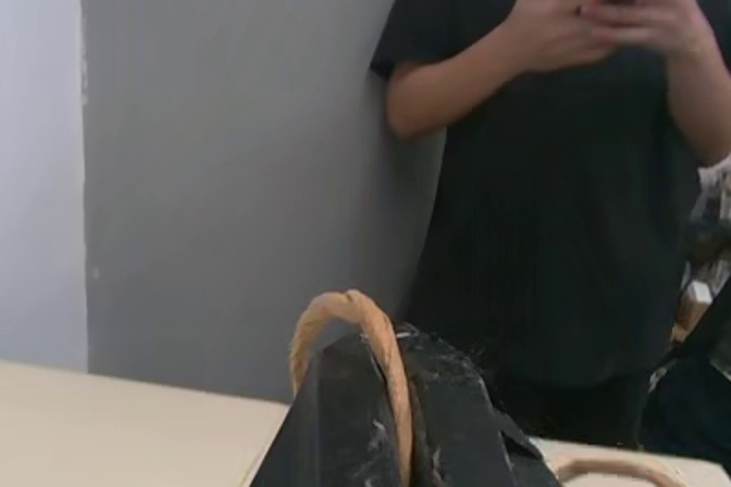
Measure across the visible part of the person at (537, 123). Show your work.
Actual size ≈ 43.2 cm
Edge pixels: (372, 63), (696, 182)
Apparent size = √((696 − 372)² + (182 − 63)²) = 345 px
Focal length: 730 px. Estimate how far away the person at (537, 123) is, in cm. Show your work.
Distance from the camera = focal length × actual size ÷ apparent size = 730 × 43.2 ÷ 345 = 91.4 cm
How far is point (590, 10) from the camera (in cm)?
71.6
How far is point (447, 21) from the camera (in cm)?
88.2
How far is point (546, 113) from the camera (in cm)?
88.0
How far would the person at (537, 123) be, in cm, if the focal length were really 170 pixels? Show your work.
Distance from the camera = focal length × actual size ÷ apparent size = 170 × 43.2 ÷ 345 = 21.3 cm
